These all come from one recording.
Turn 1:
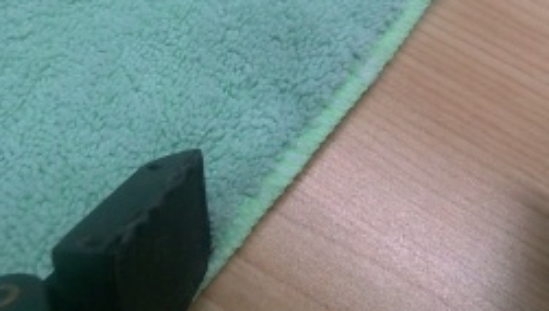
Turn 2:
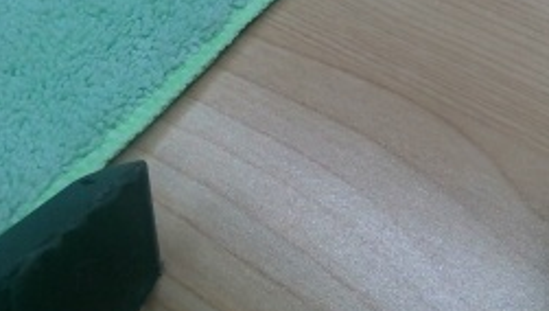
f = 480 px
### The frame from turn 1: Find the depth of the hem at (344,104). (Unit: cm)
12

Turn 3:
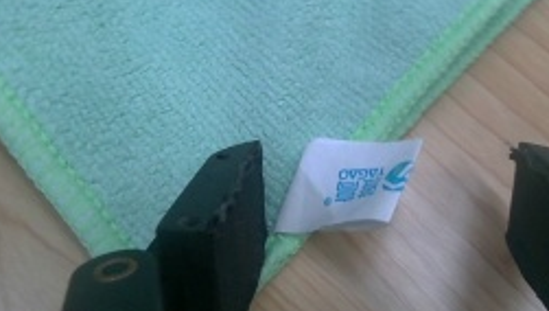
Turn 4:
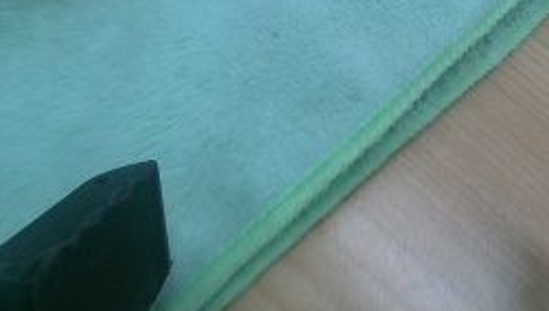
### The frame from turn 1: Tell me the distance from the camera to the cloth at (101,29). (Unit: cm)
13

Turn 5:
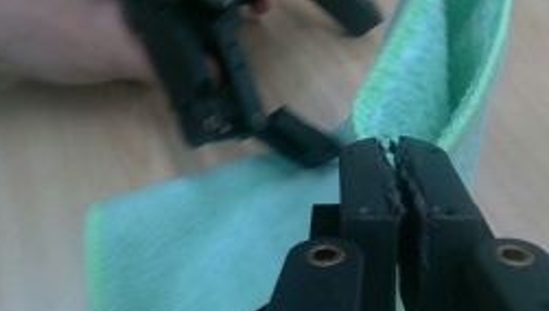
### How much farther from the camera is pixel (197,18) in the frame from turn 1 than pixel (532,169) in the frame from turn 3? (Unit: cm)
5

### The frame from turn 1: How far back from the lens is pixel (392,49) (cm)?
12

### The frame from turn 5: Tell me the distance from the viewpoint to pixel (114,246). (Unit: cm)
24

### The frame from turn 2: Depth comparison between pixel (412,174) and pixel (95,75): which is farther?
pixel (95,75)

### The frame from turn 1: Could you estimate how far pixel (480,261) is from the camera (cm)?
10

